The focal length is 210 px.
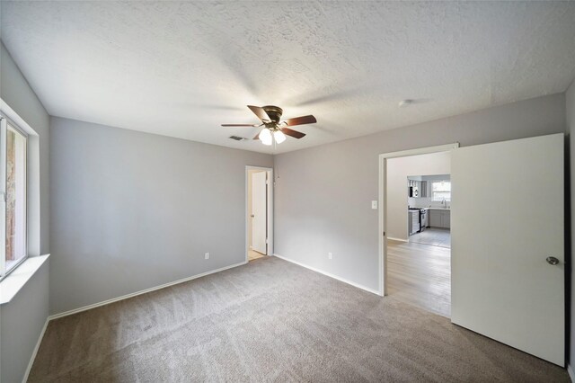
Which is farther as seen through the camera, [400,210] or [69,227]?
[400,210]

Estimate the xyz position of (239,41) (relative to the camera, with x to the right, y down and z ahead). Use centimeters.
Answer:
(-30, -94, 131)

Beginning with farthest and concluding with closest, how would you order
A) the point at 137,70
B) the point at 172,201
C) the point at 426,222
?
the point at 426,222 → the point at 172,201 → the point at 137,70

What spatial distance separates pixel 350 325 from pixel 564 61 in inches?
116

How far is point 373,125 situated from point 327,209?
170 cm

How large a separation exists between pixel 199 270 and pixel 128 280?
1.03 meters

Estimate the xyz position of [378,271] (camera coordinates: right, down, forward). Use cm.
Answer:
(139, 123, 319)

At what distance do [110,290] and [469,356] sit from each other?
4274 mm

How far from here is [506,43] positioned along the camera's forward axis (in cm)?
133

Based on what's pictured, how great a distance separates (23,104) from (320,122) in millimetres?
2843

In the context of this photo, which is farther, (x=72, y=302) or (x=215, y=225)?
(x=215, y=225)

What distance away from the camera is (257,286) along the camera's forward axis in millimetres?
3402

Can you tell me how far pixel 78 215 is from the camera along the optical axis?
2.69 m

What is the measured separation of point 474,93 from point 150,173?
4.17 meters

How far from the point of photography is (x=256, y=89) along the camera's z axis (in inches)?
74.6

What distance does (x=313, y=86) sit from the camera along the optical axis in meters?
1.85

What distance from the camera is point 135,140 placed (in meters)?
3.12

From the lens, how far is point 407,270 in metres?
4.15

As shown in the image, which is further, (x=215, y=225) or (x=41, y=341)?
(x=215, y=225)

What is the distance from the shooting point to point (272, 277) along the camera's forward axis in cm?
377

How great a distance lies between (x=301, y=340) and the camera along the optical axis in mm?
2170

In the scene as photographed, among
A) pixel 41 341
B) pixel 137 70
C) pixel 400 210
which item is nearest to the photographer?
pixel 137 70

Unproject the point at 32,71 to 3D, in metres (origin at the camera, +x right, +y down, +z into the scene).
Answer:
(-1.99, -0.94, 1.63)
